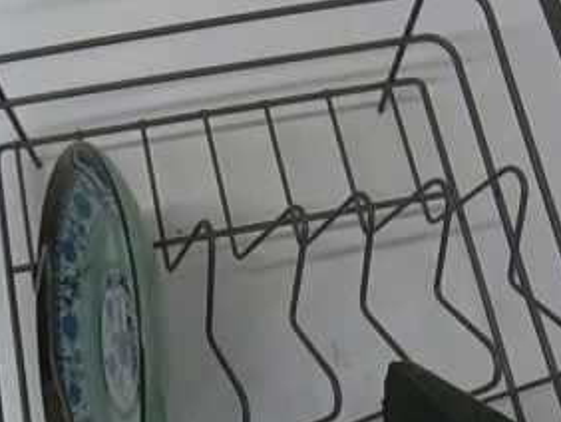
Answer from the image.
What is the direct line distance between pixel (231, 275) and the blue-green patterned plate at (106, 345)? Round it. approx 4 in
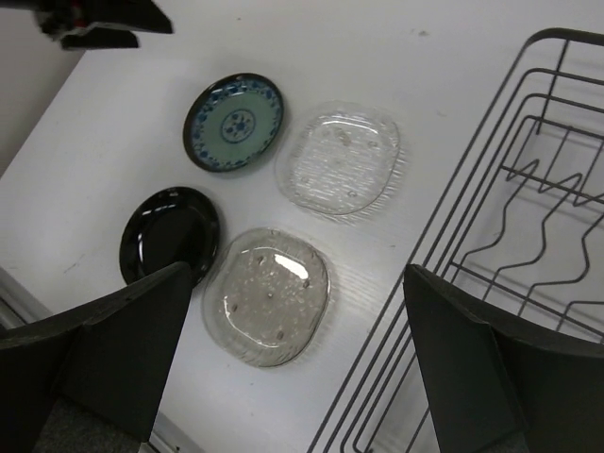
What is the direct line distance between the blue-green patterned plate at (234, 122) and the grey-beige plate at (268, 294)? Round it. approx 10 in
